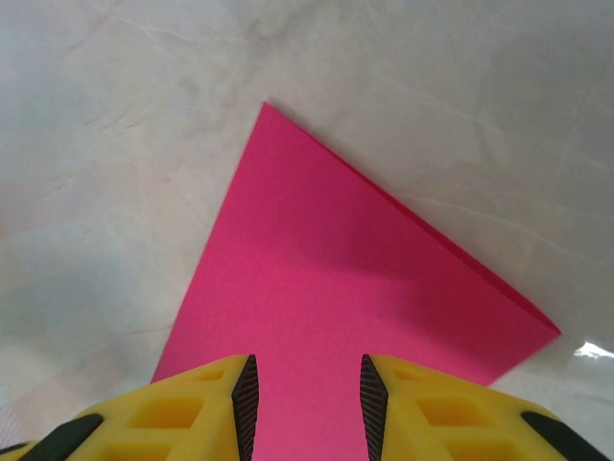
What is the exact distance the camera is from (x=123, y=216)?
16.4 cm

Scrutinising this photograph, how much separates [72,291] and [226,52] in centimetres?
17.3

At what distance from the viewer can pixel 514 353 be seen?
0.09 metres

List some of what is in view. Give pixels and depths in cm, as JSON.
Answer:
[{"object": "paper", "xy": [345, 289], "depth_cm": 11.5}]

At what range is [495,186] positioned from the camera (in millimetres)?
85

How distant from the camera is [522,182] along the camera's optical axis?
82 millimetres

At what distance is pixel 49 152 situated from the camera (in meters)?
0.18

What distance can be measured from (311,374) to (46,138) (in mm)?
162

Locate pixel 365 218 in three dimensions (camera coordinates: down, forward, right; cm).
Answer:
(-0.4, 10.4, 1.7)

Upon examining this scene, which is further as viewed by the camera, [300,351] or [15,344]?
[15,344]

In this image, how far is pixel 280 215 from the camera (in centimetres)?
11.9

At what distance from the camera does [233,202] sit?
5.03 inches

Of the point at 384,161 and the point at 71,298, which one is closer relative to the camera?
the point at 384,161

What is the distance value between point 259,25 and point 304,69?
1.8cm

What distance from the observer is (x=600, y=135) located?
0.07m

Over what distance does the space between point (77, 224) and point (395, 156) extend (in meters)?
0.17

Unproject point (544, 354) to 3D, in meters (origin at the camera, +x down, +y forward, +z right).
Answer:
(0.030, 0.091, 0.059)

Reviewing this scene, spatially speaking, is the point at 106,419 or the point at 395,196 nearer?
the point at 106,419
